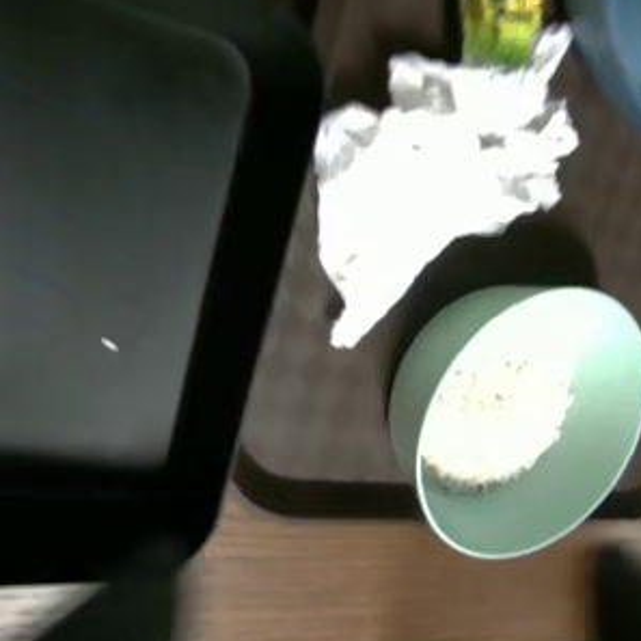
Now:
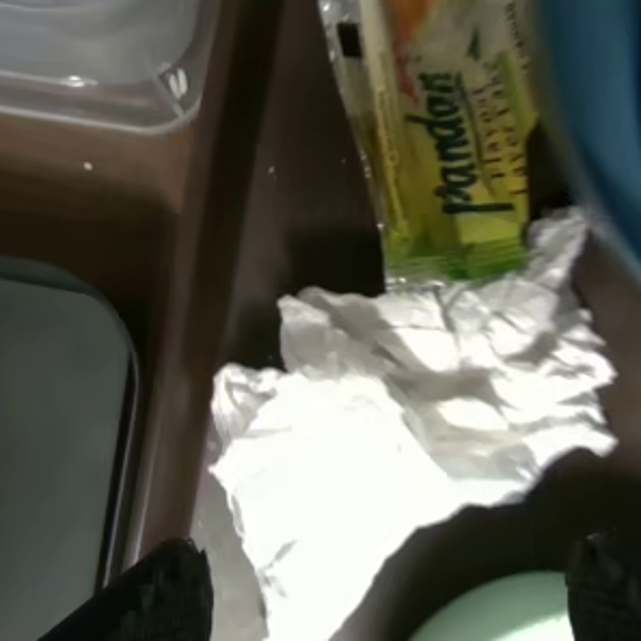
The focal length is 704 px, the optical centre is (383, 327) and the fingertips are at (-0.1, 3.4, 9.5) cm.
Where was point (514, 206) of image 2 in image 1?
[532, 15]
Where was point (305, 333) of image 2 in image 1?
[404, 90]
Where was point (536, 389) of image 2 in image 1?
[533, 151]
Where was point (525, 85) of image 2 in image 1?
out of view
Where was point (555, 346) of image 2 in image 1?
[546, 122]
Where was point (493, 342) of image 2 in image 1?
[512, 114]
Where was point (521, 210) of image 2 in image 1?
[536, 19]
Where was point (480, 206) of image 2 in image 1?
[511, 11]
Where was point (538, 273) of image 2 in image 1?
[538, 69]
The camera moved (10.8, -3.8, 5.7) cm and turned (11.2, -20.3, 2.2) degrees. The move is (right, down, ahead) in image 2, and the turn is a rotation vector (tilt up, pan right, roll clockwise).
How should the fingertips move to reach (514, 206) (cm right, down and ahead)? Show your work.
In image 1: (532, 15)
Lens distortion: small
Without the rotation = (532, 15) rotated by (-11.2, 20.3, -2.2) degrees = (794, 126)
Parallax in x = 794 - 514 = 280 px
Pixels from centre = 794 - 383 = 411 px
Depth = (focal length * move right - pixels from centre * move ahead) / parallax = (704 * 10.8 - 411 * 5.7) / 280 = (7603.2 - 2342.7) / 280 = 5260.5 / 280 = 18.8 cm
Right of the camera = (x - centre x) * depth / focal length = (514 - 383) * 18.8 / 704 = 3.5 cm
Down from the camera = (y - centre y) * depth / focal length = (206 - 327) * 18.8 / 704 = -3.2 cm
From the fingertips = (right, down, depth) - fingertips = (3.5, -3.2, 18.8) - (-0.1, 3.4, 9.5) = (3.6, -6.6, 9.3) cm
Would the fingertips close on that exact spot? no
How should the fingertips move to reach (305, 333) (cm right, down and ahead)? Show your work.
In image 1: (404, 90)
Lens distortion: small
Without the rotation = (404, 90) rotated by (-11.2, 20.3, -2.2) degrees = (654, 220)
Parallax in x = 654 - 305 = 349 px
Pixels from centre = 654 - 383 = 271 px
Depth = (focal length * move right - pixels from centre * move ahead) / parallax = (704 * 10.8 - 271 * 5.7) / 349 = (7603.2 - 1544.7) / 349 = 6058.5 / 349 = 17.4 cm
Right of the camera = (x - centre x) * depth / focal length = (305 - 383) * 17.4 / 704 = -1.9 cm
Down from the camera = (y - centre y) * depth / focal length = (333 - 327) * 17.4 / 704 = 0.1 cm
From the fingertips = (right, down, depth) - fingertips = (-1.9, 0.1, 17.4) - (-0.1, 3.4, 9.5) = (-1.8, -3.3, 7.9) cm
Would the fingertips close on that exact spot? no
